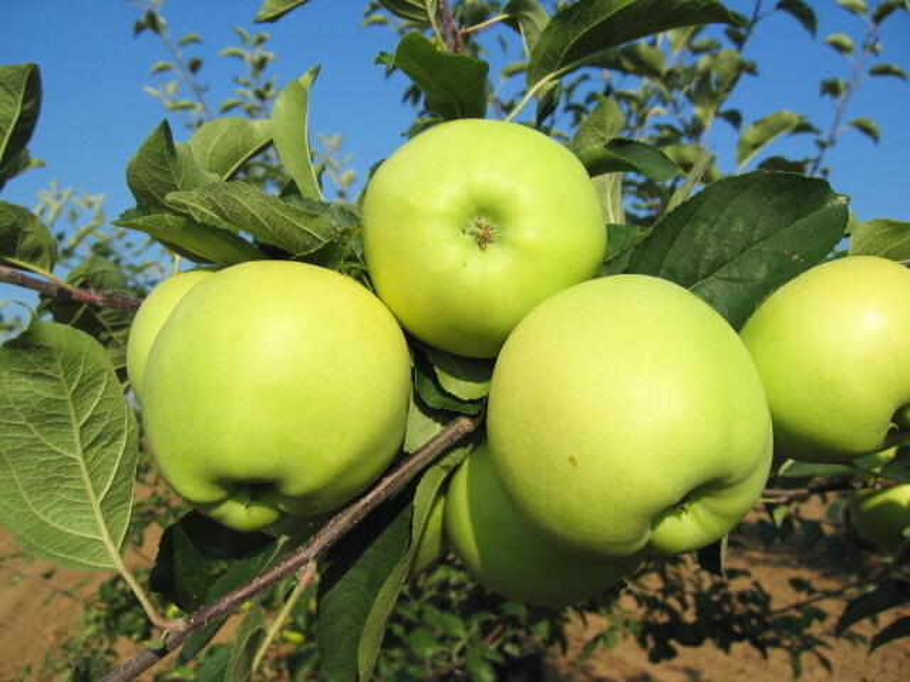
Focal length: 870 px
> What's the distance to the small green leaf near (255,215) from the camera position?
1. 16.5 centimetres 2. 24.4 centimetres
2
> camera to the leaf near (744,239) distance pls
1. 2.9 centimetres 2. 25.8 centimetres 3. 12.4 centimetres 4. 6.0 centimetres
2
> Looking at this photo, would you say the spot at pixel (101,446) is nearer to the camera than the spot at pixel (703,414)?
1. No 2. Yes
1
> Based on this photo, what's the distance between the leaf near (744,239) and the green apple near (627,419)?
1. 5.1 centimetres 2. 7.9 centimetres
2
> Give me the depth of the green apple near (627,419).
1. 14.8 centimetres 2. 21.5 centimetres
2
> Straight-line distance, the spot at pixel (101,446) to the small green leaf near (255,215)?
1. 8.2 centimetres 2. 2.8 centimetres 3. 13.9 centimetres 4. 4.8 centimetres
1
